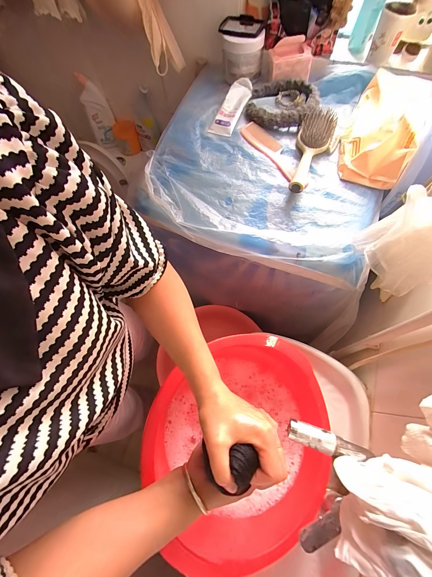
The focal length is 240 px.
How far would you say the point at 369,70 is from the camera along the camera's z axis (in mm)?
561

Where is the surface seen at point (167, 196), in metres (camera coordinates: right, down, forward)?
(-0.108, -0.204, 0.543)

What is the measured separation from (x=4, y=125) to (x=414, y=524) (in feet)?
1.462

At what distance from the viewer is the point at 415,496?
242 millimetres

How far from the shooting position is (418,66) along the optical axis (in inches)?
23.72

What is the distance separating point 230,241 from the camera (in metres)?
0.513

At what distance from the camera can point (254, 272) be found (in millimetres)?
567

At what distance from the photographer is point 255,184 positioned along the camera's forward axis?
529 millimetres

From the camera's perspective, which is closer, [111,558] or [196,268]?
[111,558]

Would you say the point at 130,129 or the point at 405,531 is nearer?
the point at 405,531

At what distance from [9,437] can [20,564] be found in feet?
0.551

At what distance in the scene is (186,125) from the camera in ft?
1.934

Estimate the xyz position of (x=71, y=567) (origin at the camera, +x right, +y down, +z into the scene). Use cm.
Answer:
(-14.3, 27.6, 24.3)

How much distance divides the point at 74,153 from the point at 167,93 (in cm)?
79.2

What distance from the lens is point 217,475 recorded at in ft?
0.780

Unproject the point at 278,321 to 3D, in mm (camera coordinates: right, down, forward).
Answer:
(201, 108, 790)

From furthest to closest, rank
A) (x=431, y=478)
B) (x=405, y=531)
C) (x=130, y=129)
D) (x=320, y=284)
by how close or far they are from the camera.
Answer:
1. (x=130, y=129)
2. (x=320, y=284)
3. (x=431, y=478)
4. (x=405, y=531)

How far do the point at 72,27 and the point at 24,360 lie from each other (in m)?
0.925

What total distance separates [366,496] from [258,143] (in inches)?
24.71

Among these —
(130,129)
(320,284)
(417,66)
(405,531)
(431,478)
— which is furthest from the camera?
(130,129)

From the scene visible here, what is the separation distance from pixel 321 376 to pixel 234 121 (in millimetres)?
640

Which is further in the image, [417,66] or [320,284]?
[417,66]

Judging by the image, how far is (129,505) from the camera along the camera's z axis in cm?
29.2
